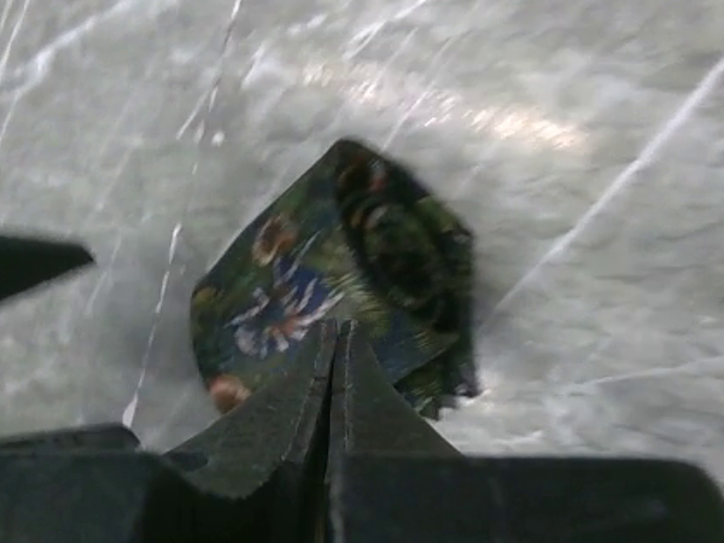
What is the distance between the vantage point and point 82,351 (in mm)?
336

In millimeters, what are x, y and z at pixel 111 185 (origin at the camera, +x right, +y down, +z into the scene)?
(-120, -41, 323)

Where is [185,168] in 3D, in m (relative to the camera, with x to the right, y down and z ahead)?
(-0.079, -0.046, 0.303)

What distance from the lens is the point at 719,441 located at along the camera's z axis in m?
0.21

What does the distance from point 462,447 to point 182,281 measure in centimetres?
14.3

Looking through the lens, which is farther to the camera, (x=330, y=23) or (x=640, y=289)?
(x=330, y=23)

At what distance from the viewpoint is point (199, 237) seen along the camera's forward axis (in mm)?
301

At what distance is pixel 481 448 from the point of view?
0.25 metres

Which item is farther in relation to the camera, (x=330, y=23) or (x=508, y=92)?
(x=330, y=23)

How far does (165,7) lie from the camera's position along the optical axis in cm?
30.4

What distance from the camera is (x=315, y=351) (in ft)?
0.40

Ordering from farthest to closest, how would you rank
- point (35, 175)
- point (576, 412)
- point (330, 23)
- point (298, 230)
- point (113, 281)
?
point (35, 175) → point (113, 281) → point (330, 23) → point (576, 412) → point (298, 230)

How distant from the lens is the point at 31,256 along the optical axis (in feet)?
0.79

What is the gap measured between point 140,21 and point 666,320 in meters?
0.26

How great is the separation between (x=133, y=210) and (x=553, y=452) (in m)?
0.21

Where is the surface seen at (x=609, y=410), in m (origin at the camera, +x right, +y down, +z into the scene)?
(0.082, 0.046, 0.227)

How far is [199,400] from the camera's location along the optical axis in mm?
304

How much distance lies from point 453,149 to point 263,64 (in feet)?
0.30

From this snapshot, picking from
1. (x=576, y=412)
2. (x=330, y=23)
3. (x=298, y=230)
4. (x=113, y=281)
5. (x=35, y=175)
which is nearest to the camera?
(x=298, y=230)

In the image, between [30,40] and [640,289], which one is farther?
[30,40]

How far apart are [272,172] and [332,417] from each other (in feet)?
0.66

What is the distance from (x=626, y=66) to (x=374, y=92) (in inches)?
3.60

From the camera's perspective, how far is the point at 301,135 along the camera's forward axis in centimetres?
27.5
